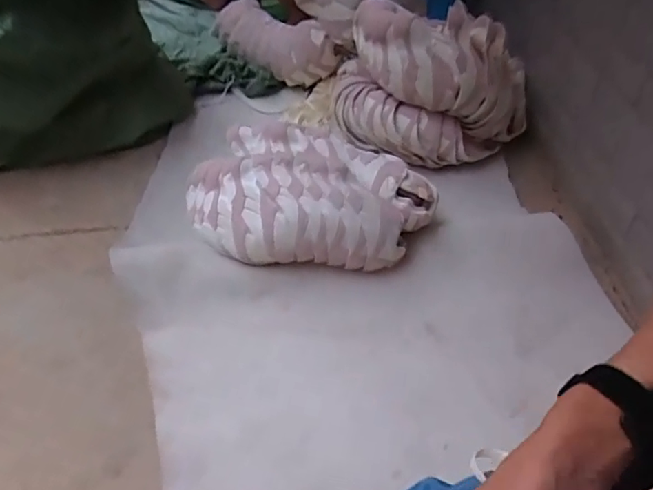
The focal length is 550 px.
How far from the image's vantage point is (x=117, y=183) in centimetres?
128.1

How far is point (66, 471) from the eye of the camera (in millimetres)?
793

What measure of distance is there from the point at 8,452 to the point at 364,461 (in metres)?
0.482

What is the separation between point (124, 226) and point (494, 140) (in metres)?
0.821

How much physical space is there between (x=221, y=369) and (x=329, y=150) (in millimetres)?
441

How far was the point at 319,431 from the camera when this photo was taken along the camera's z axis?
2.691 feet

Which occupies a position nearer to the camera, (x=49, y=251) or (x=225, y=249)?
(x=225, y=249)

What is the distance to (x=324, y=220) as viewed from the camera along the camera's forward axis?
35.34 inches

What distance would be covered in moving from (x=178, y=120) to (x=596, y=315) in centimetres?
106.1

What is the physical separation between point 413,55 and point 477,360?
620 mm

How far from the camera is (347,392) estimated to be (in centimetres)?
86.2

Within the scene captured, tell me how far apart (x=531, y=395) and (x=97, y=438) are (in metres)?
0.646

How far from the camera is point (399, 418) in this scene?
32.64 inches

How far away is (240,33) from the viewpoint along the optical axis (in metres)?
1.455

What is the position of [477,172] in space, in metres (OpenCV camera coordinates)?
(0.346, -0.165, 1.207)

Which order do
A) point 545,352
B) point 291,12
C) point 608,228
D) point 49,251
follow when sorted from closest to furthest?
point 545,352, point 608,228, point 49,251, point 291,12

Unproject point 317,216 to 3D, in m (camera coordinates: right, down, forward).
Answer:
(-0.012, -0.046, 0.898)

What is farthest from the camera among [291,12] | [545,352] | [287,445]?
[291,12]

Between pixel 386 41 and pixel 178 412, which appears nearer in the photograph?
pixel 178 412

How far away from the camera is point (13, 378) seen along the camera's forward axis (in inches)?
34.91

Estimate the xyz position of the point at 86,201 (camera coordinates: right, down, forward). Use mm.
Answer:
(-487, -90, 1216)

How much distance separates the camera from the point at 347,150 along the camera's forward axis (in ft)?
3.492
